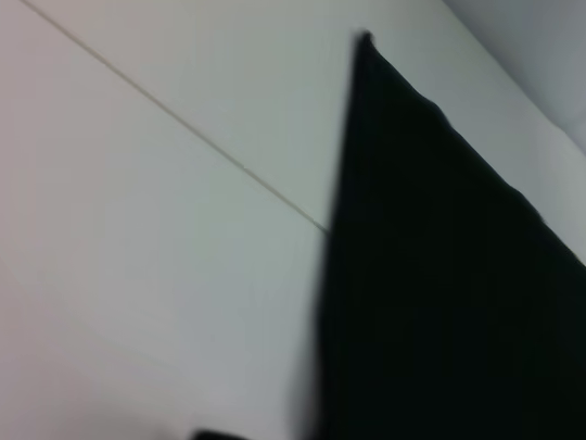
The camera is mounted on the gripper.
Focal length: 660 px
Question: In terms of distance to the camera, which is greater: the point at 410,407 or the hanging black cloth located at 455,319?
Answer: The farther one is the hanging black cloth located at 455,319.

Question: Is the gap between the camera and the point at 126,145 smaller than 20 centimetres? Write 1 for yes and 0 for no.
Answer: 0

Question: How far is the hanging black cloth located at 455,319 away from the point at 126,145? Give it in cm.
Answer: It comes to 25.7 centimetres.

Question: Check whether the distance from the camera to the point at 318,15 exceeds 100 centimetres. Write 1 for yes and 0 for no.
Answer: 0

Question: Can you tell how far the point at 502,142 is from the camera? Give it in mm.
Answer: Somewhere near 749 millimetres.

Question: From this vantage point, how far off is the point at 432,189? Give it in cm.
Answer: 52.9 centimetres or so.

